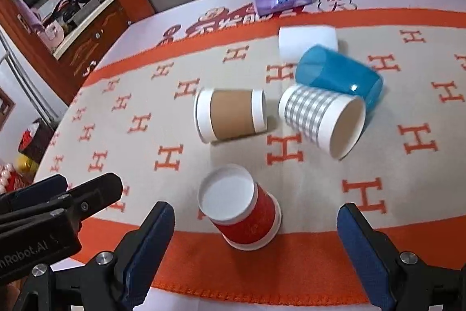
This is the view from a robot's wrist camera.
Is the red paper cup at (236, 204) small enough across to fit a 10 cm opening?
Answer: Yes.
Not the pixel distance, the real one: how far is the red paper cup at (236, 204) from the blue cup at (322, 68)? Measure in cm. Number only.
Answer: 20.8
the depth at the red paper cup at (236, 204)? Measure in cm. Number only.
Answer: 21.0
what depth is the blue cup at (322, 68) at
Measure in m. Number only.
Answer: 0.310
